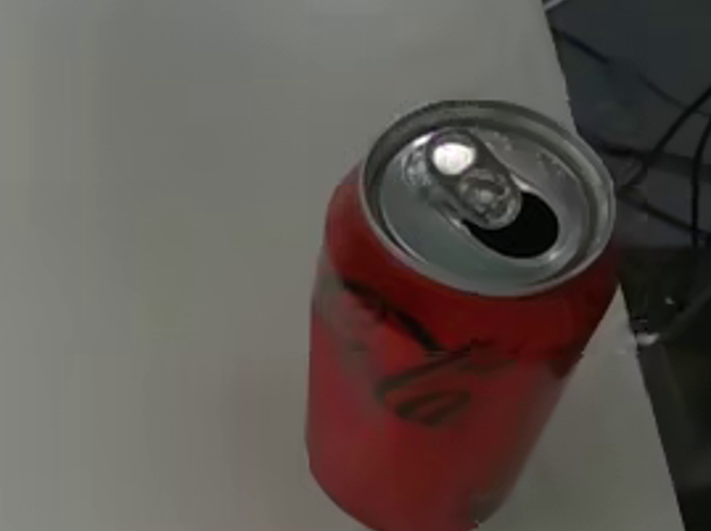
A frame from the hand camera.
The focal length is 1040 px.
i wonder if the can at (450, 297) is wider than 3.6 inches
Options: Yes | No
No

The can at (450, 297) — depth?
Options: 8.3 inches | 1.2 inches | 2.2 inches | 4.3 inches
8.3 inches

